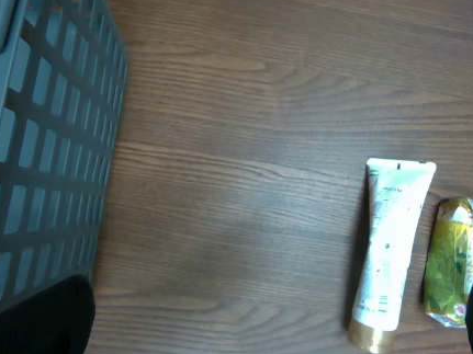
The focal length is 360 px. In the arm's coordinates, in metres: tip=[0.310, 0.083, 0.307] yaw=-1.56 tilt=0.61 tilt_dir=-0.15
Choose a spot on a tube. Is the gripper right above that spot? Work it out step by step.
Tube: at (398, 178)
Going straight down, the gripper lands at: (242, 238)
Error right in the picture ≈ 0.173 m
Error up in the picture ≈ 0.068 m
Picture right, in the arm's axes = (cos(yaw), sin(yaw)) = (cos(-1.56), sin(-1.56)) = (0.011, -1.000)
Picture up, in the arm's axes = (-sin(yaw), cos(yaw)) = (1.000, 0.011)
Move = error right × picture right + error up × picture up = 0.173 × (0.011, -1.000) + 0.068 × (1.000, 0.011) = (0.070, -0.172) m
New position = tip + move = (0.310, 0.083) + (0.070, -0.172) = (0.380, -0.089) m
Length of the move = √(0.070² + (-0.172)²) = 0.186 m
Lined up (within 0.02 m)? 0.186 ≥ 0.02, so no
